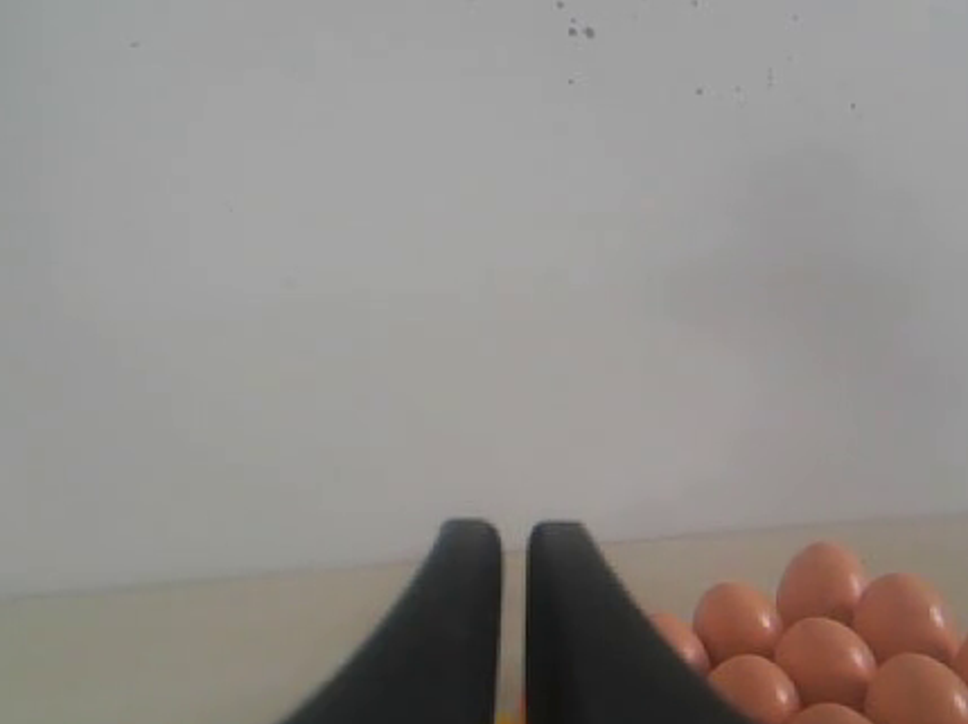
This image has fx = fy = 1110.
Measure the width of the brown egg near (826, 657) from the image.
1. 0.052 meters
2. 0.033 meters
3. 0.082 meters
2.
